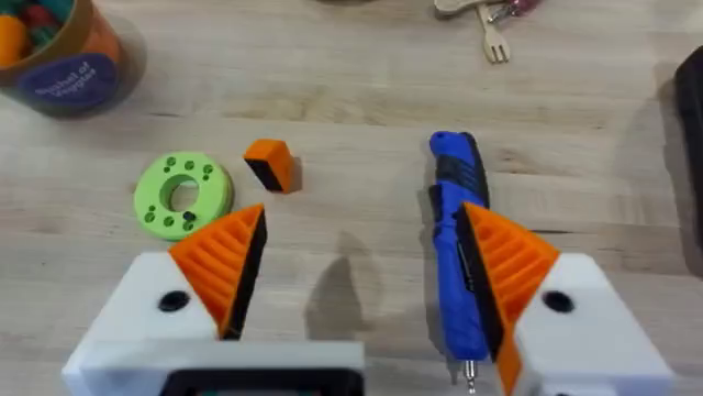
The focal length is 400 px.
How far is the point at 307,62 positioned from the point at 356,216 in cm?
18.7

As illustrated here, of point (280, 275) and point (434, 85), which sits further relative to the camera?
point (434, 85)

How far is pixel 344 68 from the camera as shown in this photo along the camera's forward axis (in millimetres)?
445

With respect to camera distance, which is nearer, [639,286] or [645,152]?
[639,286]

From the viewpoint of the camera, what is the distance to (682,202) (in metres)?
0.388

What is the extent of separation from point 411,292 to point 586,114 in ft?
0.859

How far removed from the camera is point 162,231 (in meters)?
0.370

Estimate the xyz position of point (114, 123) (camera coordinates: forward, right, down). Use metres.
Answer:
(0.429, -0.258, -0.073)

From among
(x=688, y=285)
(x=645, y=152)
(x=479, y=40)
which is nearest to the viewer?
(x=688, y=285)

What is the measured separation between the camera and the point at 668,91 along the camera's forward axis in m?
0.427

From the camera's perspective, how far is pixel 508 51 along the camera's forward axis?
44.1 centimetres

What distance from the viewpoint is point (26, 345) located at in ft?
1.183

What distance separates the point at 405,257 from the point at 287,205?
12.6 centimetres

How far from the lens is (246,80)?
17.44 inches

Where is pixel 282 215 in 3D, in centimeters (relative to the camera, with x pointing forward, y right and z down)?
(39.3, -7.2, 2.3)

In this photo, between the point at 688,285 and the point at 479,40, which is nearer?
the point at 688,285

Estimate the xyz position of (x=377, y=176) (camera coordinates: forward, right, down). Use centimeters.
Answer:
(40.4, 2.1, -1.6)

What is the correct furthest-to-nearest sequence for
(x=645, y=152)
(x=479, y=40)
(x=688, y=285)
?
(x=479, y=40) → (x=645, y=152) → (x=688, y=285)

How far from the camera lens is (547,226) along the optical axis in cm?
38.4

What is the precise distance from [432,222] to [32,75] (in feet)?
1.258

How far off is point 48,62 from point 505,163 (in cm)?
43.2

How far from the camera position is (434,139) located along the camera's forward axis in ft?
1.258

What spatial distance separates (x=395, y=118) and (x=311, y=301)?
20.4 cm
